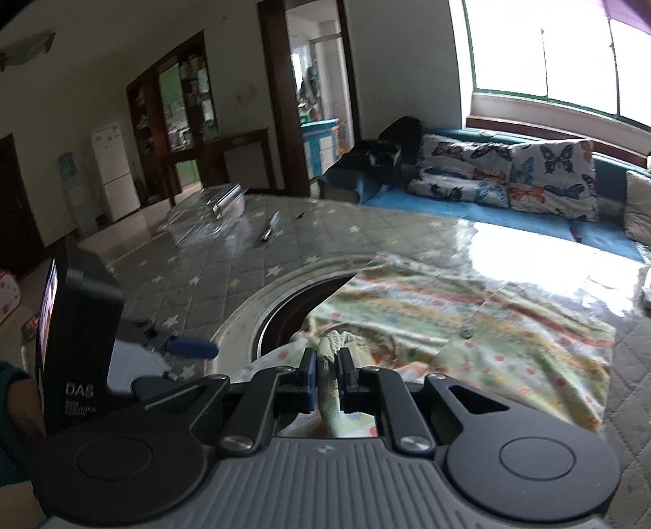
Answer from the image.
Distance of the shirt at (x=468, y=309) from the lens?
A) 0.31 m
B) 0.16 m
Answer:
A
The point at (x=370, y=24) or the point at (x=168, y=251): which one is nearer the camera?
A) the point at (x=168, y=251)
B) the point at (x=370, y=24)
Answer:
A
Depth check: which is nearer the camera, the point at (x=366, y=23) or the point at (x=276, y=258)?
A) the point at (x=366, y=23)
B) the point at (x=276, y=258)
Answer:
B
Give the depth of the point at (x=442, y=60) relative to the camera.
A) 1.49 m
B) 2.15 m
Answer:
A
